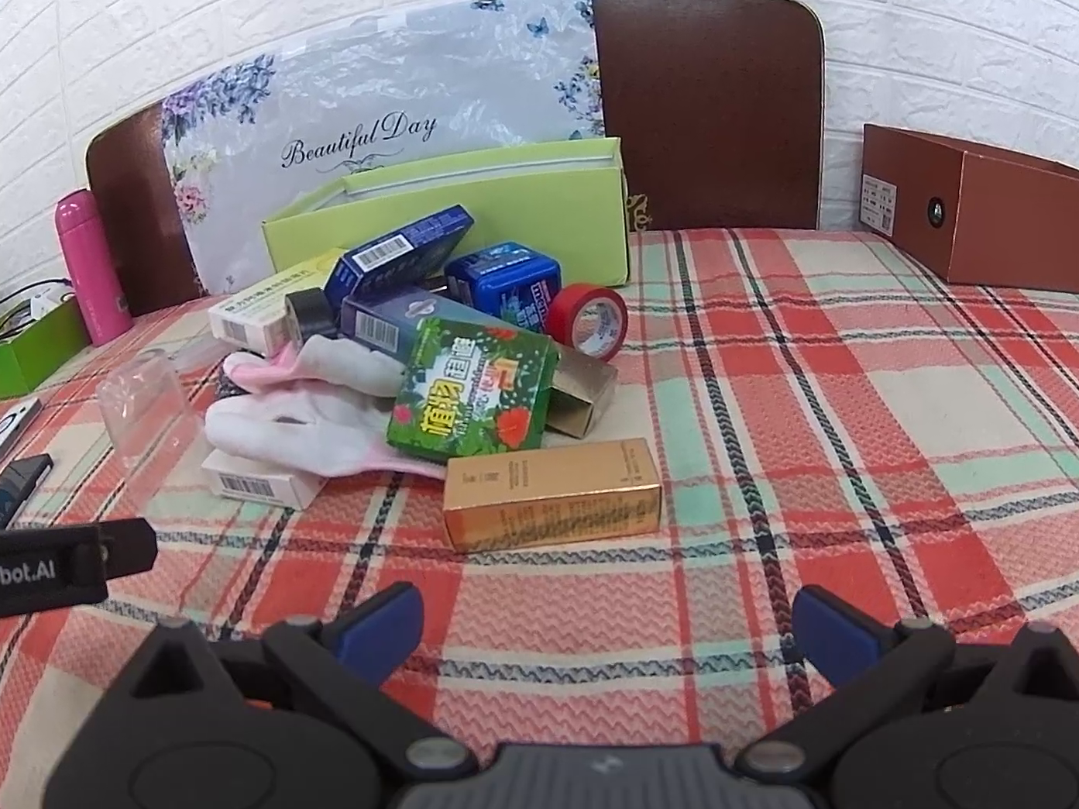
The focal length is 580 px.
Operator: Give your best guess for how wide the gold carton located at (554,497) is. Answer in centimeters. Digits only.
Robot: 3.7
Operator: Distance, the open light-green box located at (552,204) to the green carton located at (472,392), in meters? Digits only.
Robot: 0.183
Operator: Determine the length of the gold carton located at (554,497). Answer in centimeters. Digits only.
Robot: 7.9
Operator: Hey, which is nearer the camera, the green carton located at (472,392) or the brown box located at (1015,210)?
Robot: green carton
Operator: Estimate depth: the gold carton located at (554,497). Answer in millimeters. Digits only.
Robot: 204
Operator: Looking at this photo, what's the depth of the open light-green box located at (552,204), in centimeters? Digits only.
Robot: 35.7
